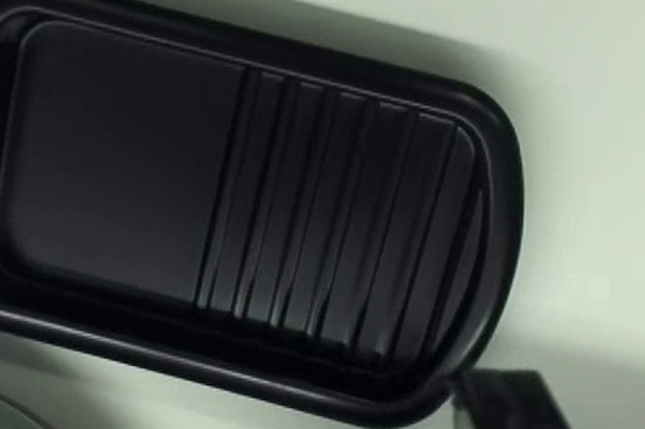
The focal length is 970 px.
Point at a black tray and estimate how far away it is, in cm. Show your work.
Pixel: (224, 195)
Opposite edges: (173, 374), (260, 35)
Span in the image = √((260 - 173)² + (374 - 35)²) = 350 px
Physical span ≈ 15.0 cm
Distance from the camera = focal length · physical span / span in the image = 970 · 15.0 / 350 = 41.6 cm
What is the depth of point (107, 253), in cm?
45.0
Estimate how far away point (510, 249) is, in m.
0.403
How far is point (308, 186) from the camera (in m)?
0.432
